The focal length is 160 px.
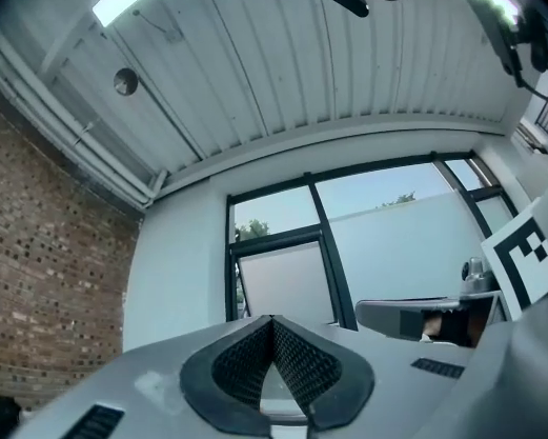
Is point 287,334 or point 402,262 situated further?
point 402,262

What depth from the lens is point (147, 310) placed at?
39.99 inches

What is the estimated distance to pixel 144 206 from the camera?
61.85 inches

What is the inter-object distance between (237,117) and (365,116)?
131.2cm

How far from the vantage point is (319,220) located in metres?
1.36

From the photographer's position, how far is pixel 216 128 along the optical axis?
1.44m

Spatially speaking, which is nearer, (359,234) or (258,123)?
(359,234)

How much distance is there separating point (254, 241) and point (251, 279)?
1.249ft

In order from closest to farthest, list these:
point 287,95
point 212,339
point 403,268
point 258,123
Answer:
1. point 212,339
2. point 403,268
3. point 287,95
4. point 258,123

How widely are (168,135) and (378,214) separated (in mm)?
2174

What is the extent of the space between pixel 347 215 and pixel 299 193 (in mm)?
569

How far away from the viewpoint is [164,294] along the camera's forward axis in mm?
1062

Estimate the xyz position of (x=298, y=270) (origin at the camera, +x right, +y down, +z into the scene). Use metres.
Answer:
(0.223, 0.457, 1.385)

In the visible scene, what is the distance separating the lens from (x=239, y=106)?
1299 millimetres

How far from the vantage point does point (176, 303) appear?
39.08 inches

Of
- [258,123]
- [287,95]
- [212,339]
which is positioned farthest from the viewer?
[258,123]

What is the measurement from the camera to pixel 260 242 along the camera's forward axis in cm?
138.5

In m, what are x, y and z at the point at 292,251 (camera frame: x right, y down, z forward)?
(0.175, 0.288, 1.429)

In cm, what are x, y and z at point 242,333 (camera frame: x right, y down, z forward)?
(-1.7, 6.3, 7.4)

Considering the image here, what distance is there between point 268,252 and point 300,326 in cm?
140.4

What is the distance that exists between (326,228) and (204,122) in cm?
150.0

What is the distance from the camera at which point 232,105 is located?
1284 millimetres

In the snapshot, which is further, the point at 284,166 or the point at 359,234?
the point at 284,166
